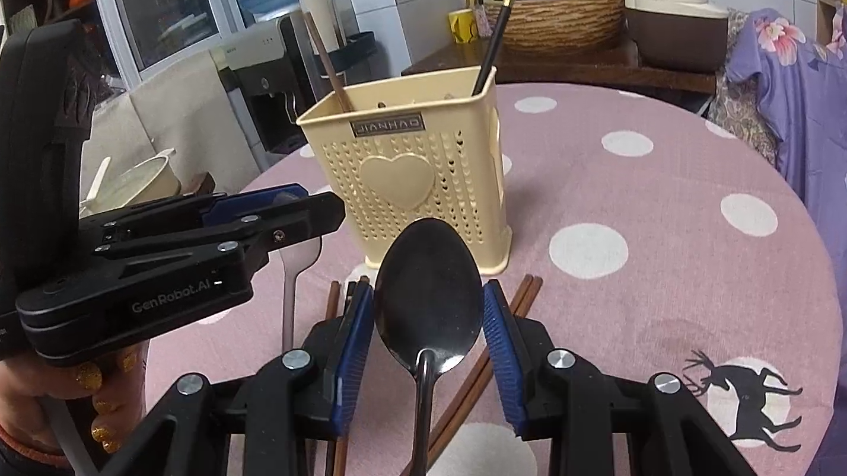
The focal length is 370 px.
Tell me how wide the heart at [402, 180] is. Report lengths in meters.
Around 0.051 m, I'd say.
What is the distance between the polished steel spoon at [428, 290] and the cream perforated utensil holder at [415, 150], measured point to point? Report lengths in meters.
Just about 0.141 m.
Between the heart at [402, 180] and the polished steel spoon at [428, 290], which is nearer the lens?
Pretty sure it's the polished steel spoon.
